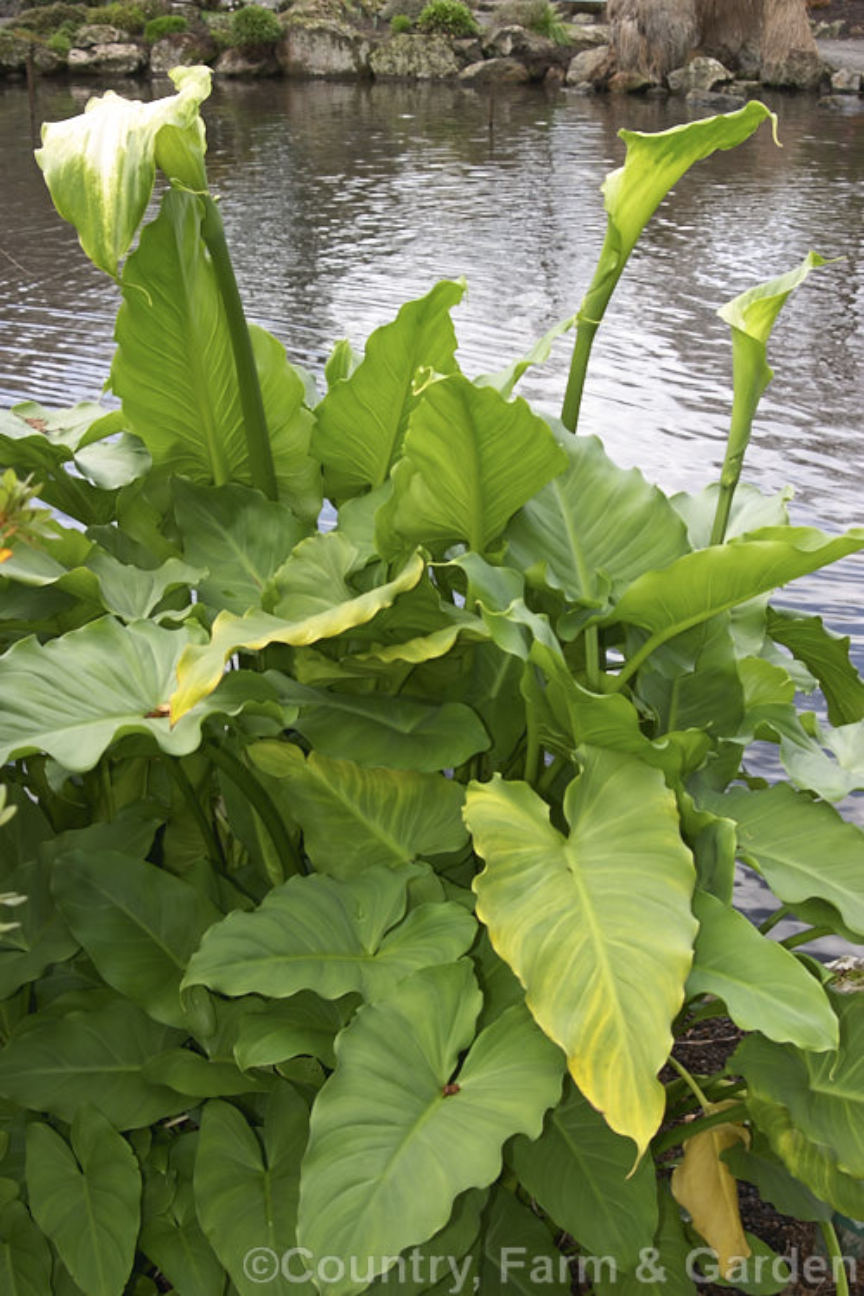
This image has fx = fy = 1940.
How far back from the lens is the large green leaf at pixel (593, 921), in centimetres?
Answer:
185.9 centimetres
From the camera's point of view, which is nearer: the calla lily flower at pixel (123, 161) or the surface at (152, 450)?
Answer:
the calla lily flower at pixel (123, 161)
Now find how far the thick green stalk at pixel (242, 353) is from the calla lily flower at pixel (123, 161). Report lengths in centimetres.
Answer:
29.1 centimetres
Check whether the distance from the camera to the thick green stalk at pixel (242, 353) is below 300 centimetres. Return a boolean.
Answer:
true
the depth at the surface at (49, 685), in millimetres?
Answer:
1972 millimetres
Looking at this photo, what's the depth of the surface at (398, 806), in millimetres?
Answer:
2143 millimetres
